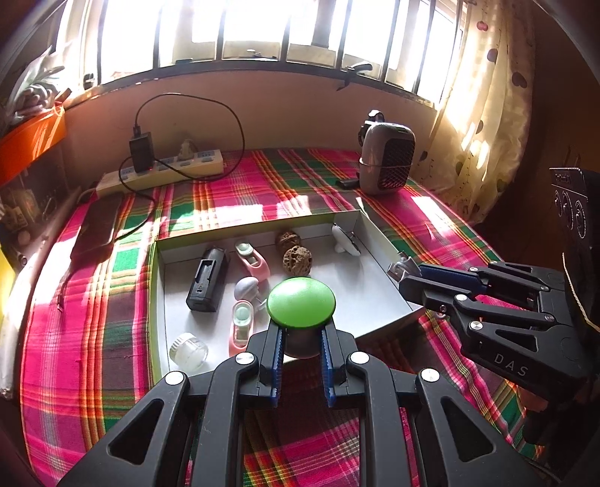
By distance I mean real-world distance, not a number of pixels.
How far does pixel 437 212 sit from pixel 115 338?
53.3 centimetres

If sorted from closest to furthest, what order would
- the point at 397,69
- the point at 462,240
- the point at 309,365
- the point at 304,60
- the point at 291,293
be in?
1. the point at 291,293
2. the point at 309,365
3. the point at 462,240
4. the point at 304,60
5. the point at 397,69

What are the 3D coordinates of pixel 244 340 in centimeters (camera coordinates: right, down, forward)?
(-4.1, 6.3, 15.8)

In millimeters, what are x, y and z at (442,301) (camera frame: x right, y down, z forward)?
(88, 29, 121)

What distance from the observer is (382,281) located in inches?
9.65

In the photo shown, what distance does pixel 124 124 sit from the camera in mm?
328

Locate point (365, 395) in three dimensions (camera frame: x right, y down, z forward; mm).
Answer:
(20, 44, 60)

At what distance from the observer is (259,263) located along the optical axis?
218 mm

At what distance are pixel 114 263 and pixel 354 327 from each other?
10.95 inches

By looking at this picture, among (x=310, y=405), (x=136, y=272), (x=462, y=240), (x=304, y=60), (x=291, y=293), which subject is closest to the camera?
(x=291, y=293)

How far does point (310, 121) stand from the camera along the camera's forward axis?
1.634 feet

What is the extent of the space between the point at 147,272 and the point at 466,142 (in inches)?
33.98

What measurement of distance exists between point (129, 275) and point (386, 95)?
2.262 ft

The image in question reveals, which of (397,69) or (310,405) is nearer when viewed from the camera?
(310,405)

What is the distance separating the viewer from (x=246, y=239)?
9.29 inches

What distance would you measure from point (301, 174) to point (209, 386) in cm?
40.8

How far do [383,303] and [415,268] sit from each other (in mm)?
80

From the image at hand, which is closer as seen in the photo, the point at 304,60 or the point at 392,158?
the point at 392,158

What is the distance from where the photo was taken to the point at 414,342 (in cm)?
19.4

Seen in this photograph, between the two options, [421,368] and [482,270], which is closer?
[482,270]

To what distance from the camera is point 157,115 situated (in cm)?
35.5

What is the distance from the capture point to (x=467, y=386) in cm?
15.6

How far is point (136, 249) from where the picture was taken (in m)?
0.233
